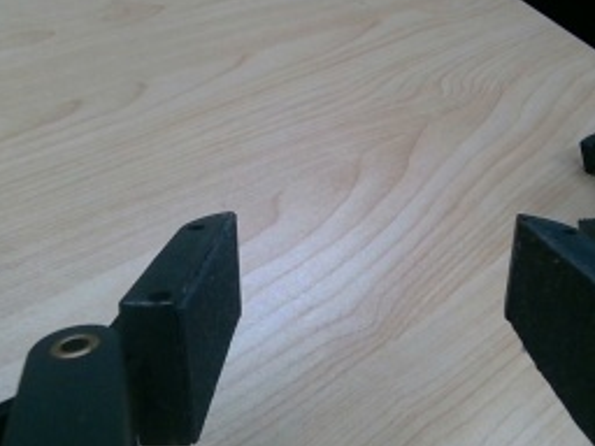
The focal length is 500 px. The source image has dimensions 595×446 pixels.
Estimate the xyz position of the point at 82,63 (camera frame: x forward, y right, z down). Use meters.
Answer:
(0.261, -0.109, -0.081)

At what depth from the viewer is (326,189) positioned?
0.240 m

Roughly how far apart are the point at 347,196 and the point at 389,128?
6.1cm

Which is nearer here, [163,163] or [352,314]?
[352,314]

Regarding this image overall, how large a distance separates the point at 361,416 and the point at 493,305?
0.268 feet

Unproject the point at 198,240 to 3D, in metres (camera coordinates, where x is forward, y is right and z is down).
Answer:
(0.088, -0.017, 0.003)

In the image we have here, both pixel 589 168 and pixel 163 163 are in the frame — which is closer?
pixel 163 163

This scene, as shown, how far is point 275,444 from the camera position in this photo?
0.166m

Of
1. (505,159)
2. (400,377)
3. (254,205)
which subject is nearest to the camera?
(400,377)

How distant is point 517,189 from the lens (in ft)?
0.879

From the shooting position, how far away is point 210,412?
0.554 ft

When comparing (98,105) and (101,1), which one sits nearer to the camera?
(98,105)

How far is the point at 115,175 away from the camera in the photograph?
222 millimetres

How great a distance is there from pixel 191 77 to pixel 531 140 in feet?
0.664

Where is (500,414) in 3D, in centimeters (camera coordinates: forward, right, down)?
(18.7, 7.7, 7.3)

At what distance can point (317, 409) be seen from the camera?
175 mm

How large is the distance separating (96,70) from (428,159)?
178mm

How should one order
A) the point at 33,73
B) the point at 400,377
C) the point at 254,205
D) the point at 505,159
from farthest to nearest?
the point at 505,159 → the point at 33,73 → the point at 254,205 → the point at 400,377

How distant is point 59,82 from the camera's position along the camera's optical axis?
0.820 feet

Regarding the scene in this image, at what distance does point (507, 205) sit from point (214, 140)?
0.154m

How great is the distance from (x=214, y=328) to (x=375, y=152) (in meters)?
0.195

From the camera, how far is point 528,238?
0.298ft

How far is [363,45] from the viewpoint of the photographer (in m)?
0.325
